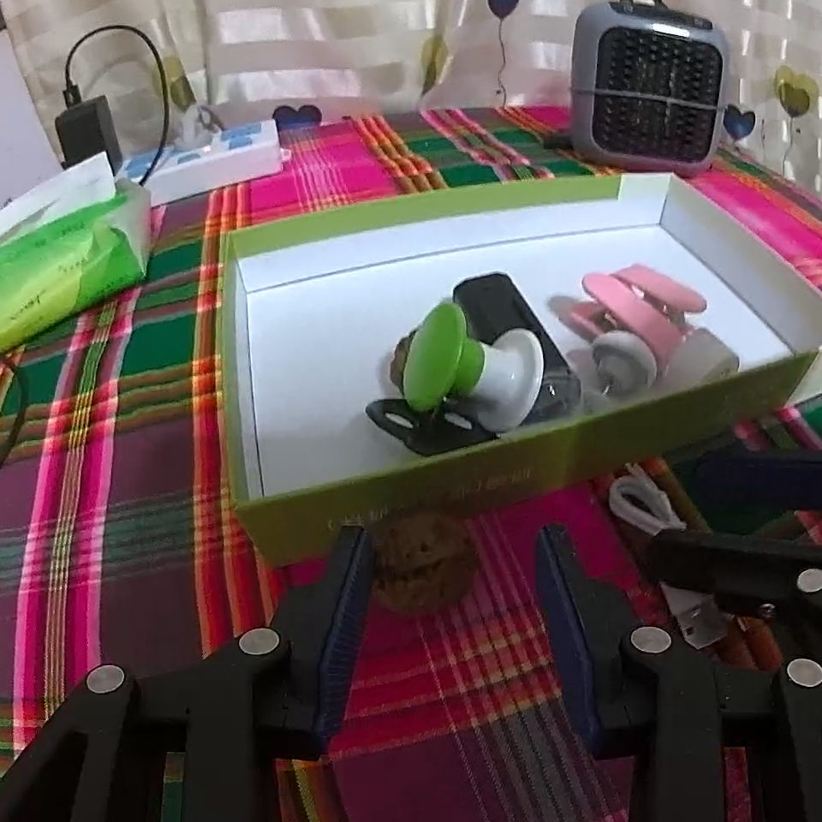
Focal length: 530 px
To set a cup down right next to the green tissue pack, which side of the image should it go on, left or right?
A: right B: left
=> B: left
Suppose I flip the picture like a mirror. Where does the green tissue pack land relative to the green lid: left or right?
A: right B: left
=> A: right
Looking at this photo, which side of the green lid holds the grey mini heater, left or right?
A: right B: left
=> A: right
Which of the green lid or the grey mini heater survives longer if the picture is cropped downward from its top?
A: the grey mini heater B: the green lid
=> B: the green lid
To make the green lid as far from the camera as the green tissue pack, which way would the green lid need to move, away from the camera or toward the camera?
A: toward the camera B: away from the camera
=> B: away from the camera
